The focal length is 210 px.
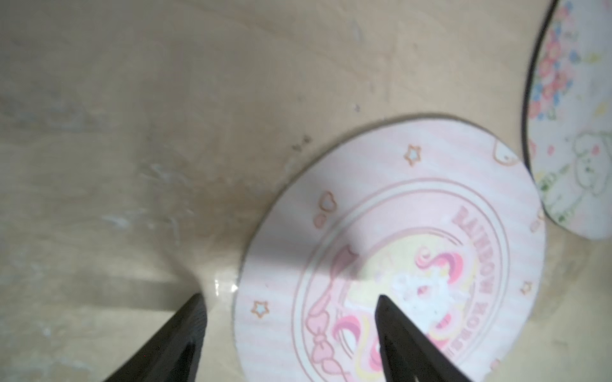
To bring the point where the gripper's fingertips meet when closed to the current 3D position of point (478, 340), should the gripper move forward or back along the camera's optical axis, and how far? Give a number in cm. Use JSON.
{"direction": "forward", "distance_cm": 3.0}

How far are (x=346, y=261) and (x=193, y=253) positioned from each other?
63mm

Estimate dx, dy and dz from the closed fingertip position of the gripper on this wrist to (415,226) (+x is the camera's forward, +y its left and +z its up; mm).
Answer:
(3, -53, 34)

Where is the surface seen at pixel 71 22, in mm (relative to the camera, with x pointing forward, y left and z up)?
(61, 65, 44)

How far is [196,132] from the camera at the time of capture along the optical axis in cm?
7.3

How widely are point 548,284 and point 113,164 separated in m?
0.22

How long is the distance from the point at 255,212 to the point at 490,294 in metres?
0.14

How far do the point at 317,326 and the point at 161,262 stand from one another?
2.86 inches

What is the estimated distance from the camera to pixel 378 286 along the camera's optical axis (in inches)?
4.02

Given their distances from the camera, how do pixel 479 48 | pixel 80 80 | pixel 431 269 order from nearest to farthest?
pixel 80 80, pixel 479 48, pixel 431 269

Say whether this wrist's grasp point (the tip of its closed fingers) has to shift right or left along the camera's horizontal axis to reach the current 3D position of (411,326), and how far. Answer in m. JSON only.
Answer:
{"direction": "right", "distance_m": 0.039}

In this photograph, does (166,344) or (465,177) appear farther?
(465,177)

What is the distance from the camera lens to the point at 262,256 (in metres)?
0.09

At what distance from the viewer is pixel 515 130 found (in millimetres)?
97

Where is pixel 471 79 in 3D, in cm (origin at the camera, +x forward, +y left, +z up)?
(8.7, -7.0, 4.1)

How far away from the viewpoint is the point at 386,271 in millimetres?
101

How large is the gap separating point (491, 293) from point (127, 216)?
0.586 feet

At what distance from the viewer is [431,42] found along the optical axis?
80 millimetres

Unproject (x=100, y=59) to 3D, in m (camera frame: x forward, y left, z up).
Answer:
(0.064, 0.060, 0.036)

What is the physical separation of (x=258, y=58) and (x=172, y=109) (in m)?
0.03

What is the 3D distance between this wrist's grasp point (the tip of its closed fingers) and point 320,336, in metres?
0.02

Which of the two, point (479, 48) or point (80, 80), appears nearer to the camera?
point (80, 80)

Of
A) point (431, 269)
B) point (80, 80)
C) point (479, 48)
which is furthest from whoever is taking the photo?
point (431, 269)

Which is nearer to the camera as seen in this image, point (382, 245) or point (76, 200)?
point (76, 200)

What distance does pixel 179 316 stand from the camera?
0.262ft

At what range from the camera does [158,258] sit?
3.15 inches

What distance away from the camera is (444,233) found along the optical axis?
0.10 m
